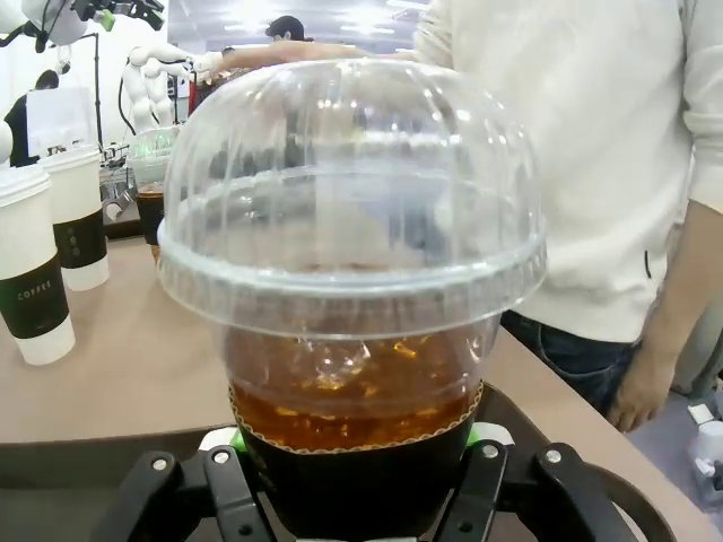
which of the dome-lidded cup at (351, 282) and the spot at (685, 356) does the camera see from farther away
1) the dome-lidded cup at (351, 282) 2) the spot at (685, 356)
2)

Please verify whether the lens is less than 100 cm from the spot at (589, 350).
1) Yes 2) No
1)

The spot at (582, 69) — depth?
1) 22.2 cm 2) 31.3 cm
2)

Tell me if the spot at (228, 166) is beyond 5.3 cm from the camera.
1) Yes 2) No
1)

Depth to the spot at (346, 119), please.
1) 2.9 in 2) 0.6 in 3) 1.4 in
1)

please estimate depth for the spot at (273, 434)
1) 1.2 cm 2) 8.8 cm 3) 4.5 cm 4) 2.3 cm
2)

